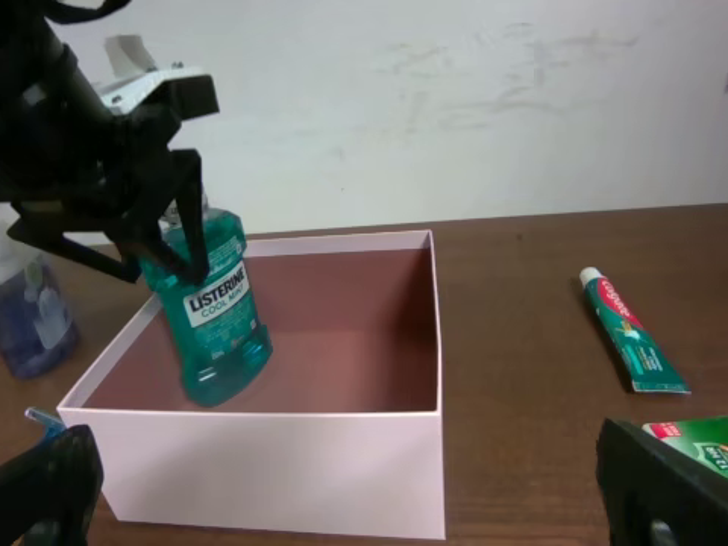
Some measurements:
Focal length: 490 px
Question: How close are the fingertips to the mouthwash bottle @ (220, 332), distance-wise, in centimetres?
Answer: 26.6cm

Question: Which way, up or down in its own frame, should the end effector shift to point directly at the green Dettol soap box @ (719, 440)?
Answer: Down

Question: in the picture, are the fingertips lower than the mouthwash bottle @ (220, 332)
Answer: Yes

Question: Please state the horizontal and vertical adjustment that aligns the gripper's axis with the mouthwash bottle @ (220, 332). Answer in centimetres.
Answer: Left: 8.3cm; down: 11.3cm

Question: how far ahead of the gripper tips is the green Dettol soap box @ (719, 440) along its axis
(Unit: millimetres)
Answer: 125mm

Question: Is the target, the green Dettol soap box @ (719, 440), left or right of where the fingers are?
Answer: Right

